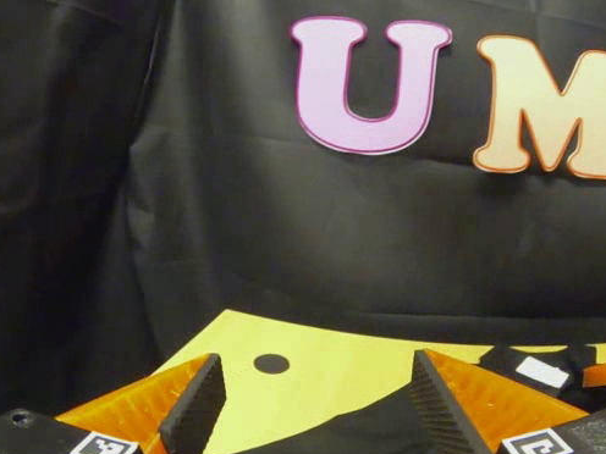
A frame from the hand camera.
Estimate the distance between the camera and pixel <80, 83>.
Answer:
541 mm
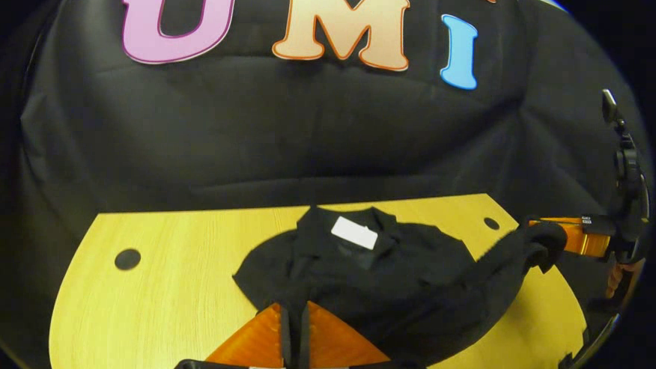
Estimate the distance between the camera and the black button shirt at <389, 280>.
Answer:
341 mm
